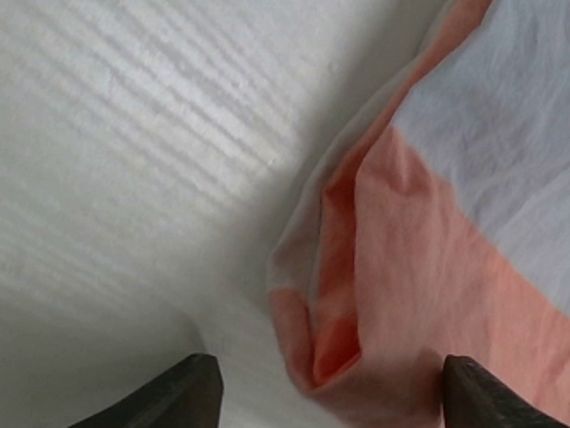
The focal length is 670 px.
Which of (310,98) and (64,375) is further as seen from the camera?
(310,98)

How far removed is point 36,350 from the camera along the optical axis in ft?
0.433

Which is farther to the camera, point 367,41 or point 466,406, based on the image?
point 367,41

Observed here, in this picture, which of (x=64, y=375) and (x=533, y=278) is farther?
(x=533, y=278)

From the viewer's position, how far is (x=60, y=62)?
128mm

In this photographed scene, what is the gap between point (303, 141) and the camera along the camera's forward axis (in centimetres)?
15.8

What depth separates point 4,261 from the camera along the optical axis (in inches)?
5.01

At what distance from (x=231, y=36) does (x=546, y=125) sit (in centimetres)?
8.6

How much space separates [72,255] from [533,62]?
11.9cm

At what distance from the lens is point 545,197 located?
0.181 m

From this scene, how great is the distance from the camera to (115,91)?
0.440 ft

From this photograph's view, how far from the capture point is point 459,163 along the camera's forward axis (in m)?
0.159

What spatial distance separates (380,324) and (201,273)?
0.136ft

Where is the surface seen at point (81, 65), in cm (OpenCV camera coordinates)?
(-3.7, -2.7, 13.0)

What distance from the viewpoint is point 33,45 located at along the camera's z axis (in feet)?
0.411

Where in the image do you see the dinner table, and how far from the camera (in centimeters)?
(57,130), 12.9 centimeters

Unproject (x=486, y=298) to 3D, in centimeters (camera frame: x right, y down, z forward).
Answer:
(5.3, 2.2, 17.1)

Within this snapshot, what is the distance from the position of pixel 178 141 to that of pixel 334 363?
55 millimetres
